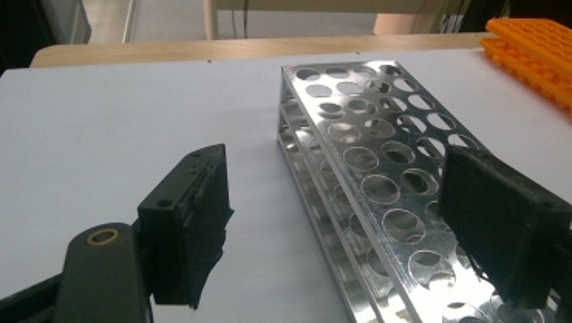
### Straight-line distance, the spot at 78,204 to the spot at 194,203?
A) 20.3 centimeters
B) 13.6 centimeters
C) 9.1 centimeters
A)

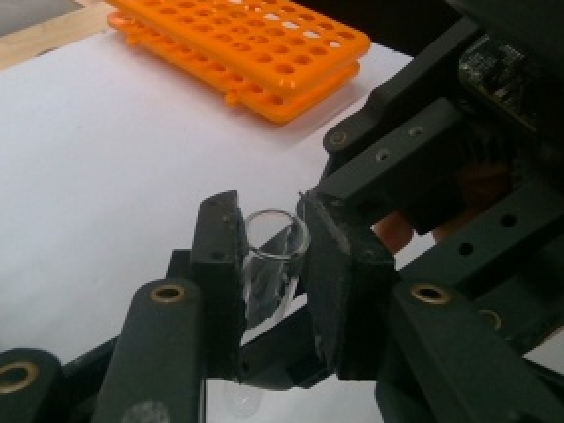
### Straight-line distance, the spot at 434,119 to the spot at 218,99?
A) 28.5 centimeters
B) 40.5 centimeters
A)

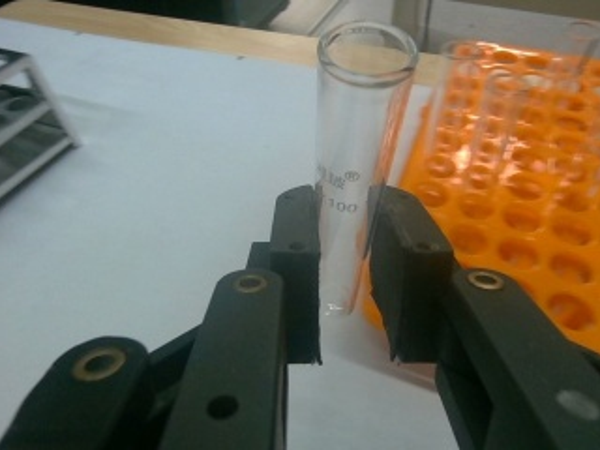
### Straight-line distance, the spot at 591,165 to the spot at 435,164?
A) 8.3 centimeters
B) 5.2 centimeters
A)

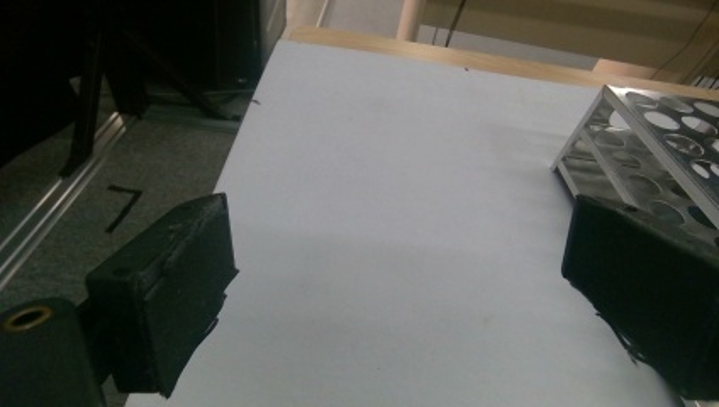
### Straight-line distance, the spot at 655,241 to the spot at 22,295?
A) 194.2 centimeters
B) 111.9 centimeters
B)

